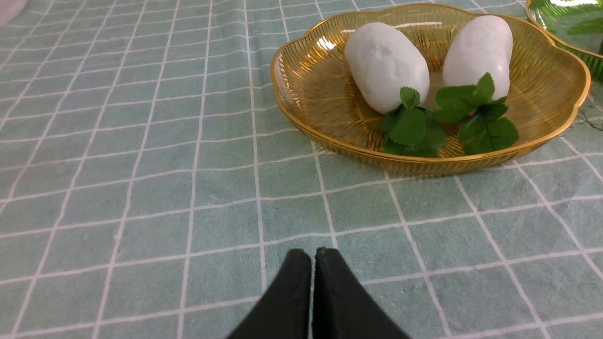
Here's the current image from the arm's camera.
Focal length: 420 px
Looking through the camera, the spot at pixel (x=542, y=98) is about 353 millimeters away.
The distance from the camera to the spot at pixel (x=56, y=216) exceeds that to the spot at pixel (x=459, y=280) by 63 millimeters.
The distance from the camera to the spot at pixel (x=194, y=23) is 549 millimeters.
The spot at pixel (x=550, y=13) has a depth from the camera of 433 millimeters.
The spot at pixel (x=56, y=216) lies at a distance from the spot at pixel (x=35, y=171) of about 67 millimeters.
